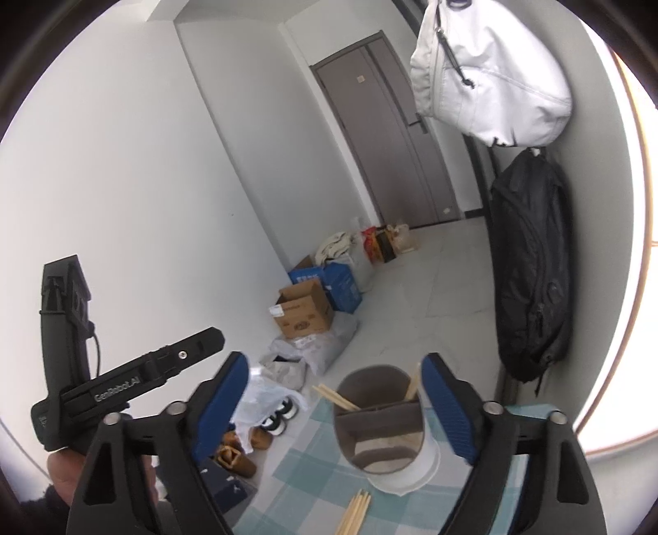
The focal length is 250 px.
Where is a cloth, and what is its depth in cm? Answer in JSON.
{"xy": [337, 244], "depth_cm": 152.6}
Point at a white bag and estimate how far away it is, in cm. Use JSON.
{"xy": [455, 91], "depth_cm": 21.5}
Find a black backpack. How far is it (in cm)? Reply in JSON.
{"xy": [531, 214], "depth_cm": 28.5}
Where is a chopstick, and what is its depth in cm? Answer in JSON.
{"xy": [323, 391], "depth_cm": 28.5}
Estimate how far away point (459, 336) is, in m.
1.020
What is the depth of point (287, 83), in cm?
165.7
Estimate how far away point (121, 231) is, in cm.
72.6
